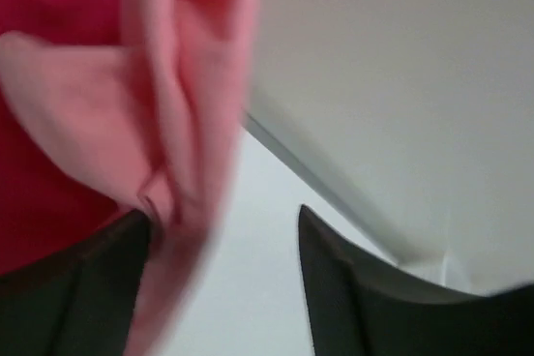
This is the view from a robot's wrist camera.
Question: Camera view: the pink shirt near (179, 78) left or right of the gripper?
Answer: The side of the gripper that the pink shirt near (179, 78) is on is the left.

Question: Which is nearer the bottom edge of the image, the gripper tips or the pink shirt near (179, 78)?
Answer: The gripper tips are nearer the bottom of the image than the pink shirt near (179, 78).

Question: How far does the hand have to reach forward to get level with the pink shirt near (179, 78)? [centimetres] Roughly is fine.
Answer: Along the gripper's pointing direction, the pink shirt near (179, 78) lies ahead of the fingertips by 4 cm.

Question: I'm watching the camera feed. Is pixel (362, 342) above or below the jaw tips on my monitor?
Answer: In the frame, pixel (362, 342) is below the jaw tips.

